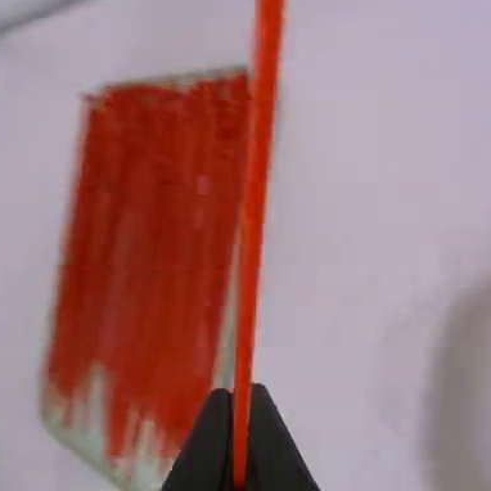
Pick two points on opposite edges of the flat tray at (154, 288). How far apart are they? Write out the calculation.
True size ≈ 38.3 cm
Opposite edges: (120, 488), (170, 77)
Size in the image = √((170 - 120)² + (488 - 77)²) = 414 px
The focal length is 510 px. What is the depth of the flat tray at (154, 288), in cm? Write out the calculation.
Depth = focal length · true size / size in the image = 510 · 38.3 / 414 = 47.2 cm
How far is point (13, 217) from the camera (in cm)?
67.4
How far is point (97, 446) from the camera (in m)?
0.49
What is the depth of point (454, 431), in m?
0.26
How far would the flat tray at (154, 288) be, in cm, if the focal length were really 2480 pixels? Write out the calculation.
Depth = focal length · true size / size in the image = 2480 · 38.3 / 414 = 229.4 cm
